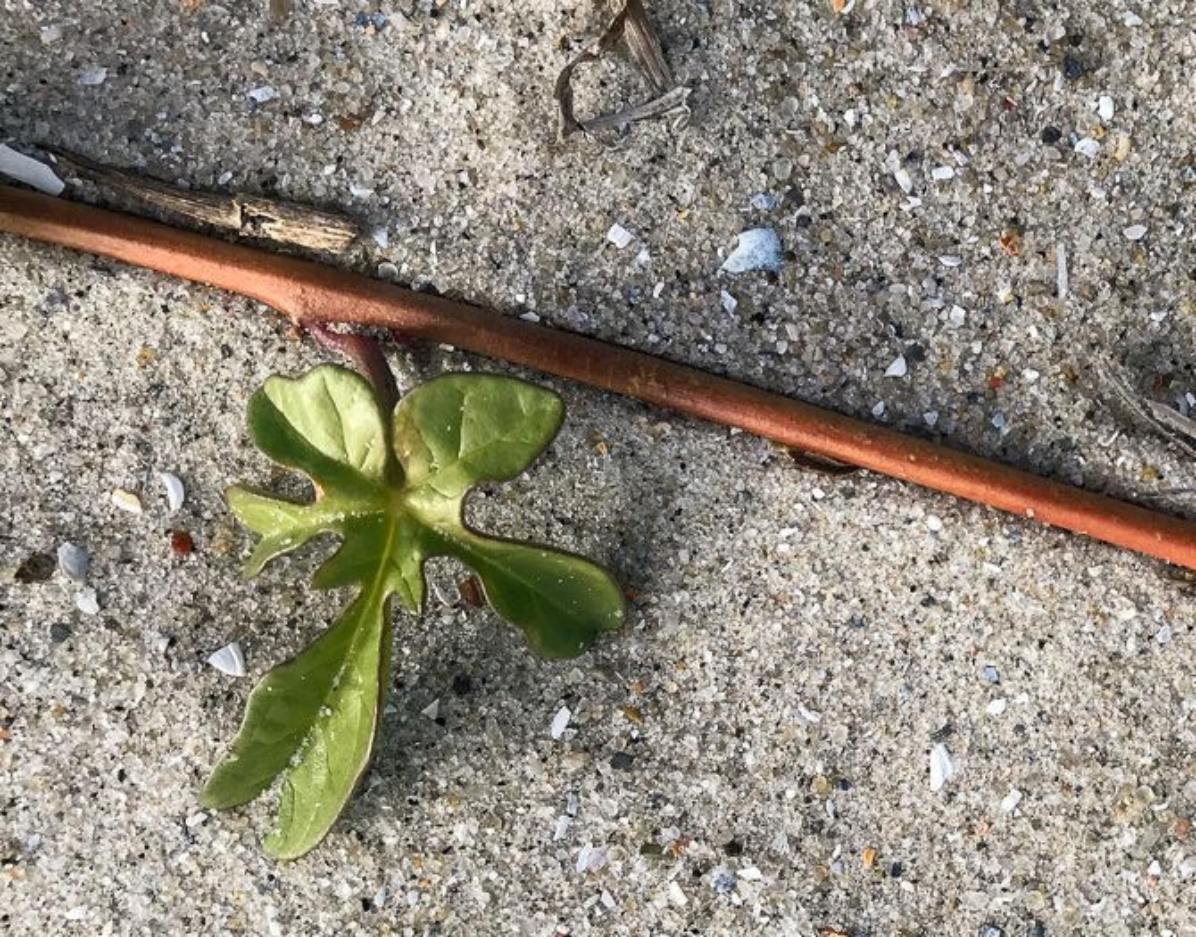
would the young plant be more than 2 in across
No.
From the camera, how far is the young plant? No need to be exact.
4 in.
